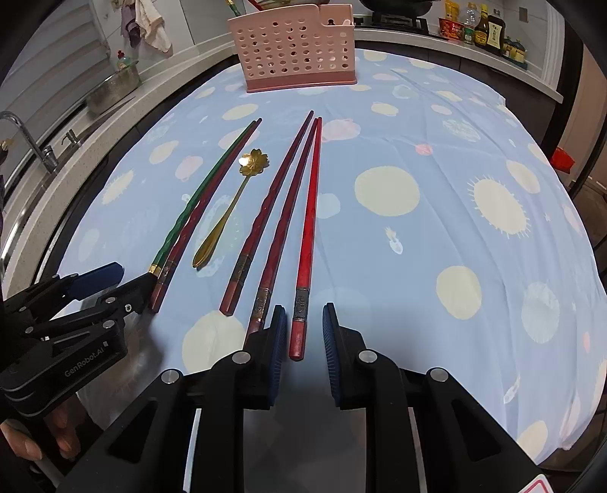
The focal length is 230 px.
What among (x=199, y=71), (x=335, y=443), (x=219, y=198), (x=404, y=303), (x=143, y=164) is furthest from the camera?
(x=199, y=71)

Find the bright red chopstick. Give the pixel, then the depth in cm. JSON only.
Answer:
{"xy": [309, 231], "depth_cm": 15.4}

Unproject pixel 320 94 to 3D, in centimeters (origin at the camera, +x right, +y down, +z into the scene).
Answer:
(2.1, -22.6, 27.5)

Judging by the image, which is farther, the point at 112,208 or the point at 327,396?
the point at 112,208

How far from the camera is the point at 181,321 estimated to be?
0.13m

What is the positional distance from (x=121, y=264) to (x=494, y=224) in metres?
0.32

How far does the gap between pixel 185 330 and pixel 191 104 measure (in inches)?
16.30

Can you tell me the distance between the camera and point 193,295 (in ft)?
0.47

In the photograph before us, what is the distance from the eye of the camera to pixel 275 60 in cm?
26.6

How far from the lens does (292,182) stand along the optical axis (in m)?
0.18

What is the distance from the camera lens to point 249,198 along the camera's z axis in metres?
0.18

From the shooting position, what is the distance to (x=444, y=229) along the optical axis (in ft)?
0.47

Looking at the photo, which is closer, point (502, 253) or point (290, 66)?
point (502, 253)

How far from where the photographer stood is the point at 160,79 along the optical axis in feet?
1.41

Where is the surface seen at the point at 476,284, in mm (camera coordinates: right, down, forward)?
(108, 19, 119)

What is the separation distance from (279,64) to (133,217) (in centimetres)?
29.9

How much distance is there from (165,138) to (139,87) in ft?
2.10

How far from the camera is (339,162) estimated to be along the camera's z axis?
0.19 meters
